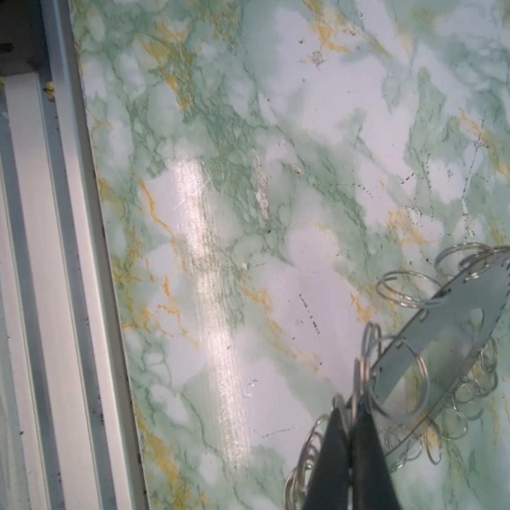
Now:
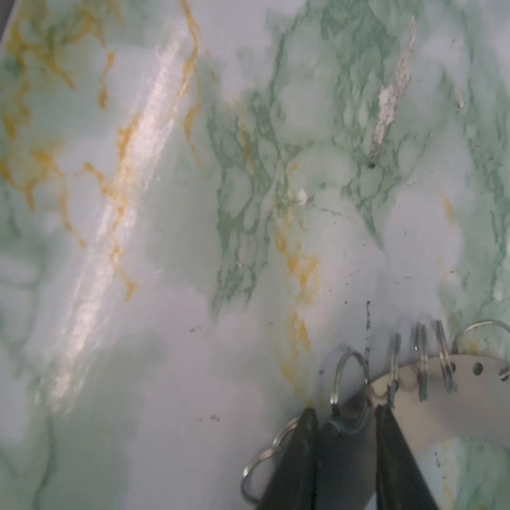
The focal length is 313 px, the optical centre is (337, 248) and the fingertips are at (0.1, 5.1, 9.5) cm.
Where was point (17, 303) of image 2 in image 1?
[162, 369]
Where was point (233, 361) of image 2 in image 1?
[251, 353]
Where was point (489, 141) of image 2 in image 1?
[325, 177]
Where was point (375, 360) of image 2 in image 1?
[317, 319]
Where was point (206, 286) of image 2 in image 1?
[224, 327]
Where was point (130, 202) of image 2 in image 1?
[179, 311]
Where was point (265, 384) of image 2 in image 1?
[270, 356]
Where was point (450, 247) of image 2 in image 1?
[330, 243]
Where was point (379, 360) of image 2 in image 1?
[320, 319]
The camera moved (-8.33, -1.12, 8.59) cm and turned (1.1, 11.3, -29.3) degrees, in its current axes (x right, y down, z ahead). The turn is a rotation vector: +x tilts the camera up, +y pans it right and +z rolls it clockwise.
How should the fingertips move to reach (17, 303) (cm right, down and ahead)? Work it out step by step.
Match in image 1: (162, 369)
Lens distortion: small, but non-square pixels can throw off triangulation
Depth ~ 7.8 cm
Right of the camera = (x - centre x) * depth / focal length = (17 - 337) * 7.8 / 313 = -8.0 cm
Down from the camera = (y - centre y) * depth / focal length = (303 - 248) * 7.8 / 313 = 1.4 cm
Offset = (right, down, depth) - fingertips = (-8.0, 1.4, 7.8) - (0.1, 5.1, 9.5) = (-8.1, -3.7, -1.7) cm
If I closed now, would that point be between the fingertips? no
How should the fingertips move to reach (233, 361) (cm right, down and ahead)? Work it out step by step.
Match in image 1: (251, 353)
Lens distortion: small
Corrected for the turn = (251, 353) rotated by (-1.1, -11.3, 29.3) degrees = (134, 292)
Shift in x = 134 - 233 = -99 px
Pixels from centre = 134 - 337 = -203 px
Depth = (focal length * move right - pixels from centre * move ahead) / shift = (313 * (-8.33) - (-203) * 8.59) / (-99) = (-2607.29 - (-1743.77)) / (-99) = -863.52 / (-99) = 8.7 cm
Right of the camera ~ -3.0 cm
Down from the camera ~ 3.0 cm
Offset = (right, down, depth) - fingertips = (-3.0, 3.0, 8.7) - (0.1, 5.1, 9.5) = (-3.1, -2.1, -0.8) cm
If I closed now, would that point be between the fingertips? no
